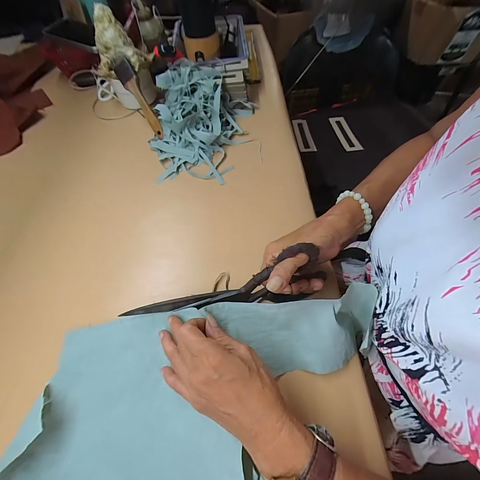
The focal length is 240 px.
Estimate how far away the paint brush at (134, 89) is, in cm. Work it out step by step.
Edges: (116, 58), (162, 138)
Real span across the view ≈ 17.3 cm
Apparent span = sqrt((162 - 116)^2 + (138 - 58)^2) = 92 px
Depth = focal length * real span / apparent span = 240 * 17.3 / 92 = 45.1 cm
